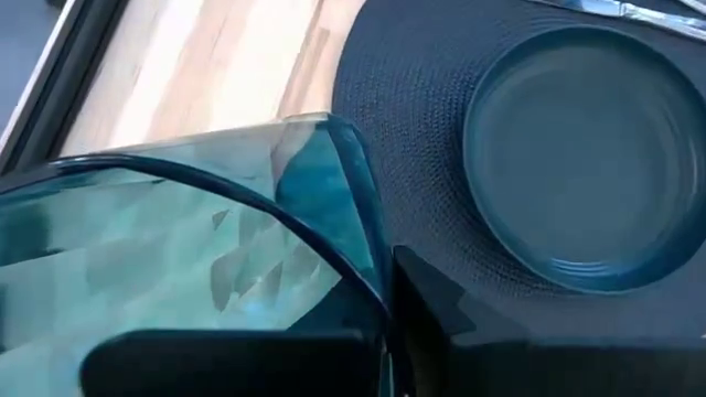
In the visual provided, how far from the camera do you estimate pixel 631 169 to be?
0.928ft

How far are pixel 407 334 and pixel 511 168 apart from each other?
23.1 centimetres

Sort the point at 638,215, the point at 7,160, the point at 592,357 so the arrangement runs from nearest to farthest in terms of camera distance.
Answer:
the point at 592,357 < the point at 7,160 < the point at 638,215

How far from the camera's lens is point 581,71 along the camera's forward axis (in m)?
0.284

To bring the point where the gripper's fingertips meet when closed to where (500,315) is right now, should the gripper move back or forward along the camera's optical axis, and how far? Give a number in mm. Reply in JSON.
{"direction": "back", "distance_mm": 45}

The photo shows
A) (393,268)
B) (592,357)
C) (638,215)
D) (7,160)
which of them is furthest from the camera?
(638,215)

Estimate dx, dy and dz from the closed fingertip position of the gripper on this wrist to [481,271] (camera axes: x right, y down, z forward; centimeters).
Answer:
(8.4, 3.2, 15.8)

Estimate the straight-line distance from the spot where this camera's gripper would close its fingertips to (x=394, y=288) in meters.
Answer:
0.021

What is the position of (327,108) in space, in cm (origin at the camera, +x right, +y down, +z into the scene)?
(-2.3, -7.4, 27.8)

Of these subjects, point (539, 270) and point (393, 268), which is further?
point (539, 270)

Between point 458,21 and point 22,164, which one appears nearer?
point 22,164

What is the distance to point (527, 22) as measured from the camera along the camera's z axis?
0.301m

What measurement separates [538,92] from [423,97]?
93 millimetres

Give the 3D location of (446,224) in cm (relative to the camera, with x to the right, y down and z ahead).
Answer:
(6.8, 1.6, 27.0)

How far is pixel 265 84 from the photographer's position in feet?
0.912

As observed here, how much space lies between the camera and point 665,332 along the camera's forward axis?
0.273m

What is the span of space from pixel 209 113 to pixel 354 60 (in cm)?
12.0

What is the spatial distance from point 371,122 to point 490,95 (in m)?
0.094

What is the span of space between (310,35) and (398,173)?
0.134 metres

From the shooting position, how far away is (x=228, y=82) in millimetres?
276

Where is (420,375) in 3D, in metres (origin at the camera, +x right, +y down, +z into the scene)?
(0.014, 0.036, 0.074)

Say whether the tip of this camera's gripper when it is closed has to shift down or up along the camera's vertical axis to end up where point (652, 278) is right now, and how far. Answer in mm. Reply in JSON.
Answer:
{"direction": "down", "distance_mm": 33}

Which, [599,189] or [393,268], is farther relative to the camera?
[599,189]

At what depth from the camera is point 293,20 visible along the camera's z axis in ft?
0.947

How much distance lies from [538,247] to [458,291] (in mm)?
230

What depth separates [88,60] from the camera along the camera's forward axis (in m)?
0.263

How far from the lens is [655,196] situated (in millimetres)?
277
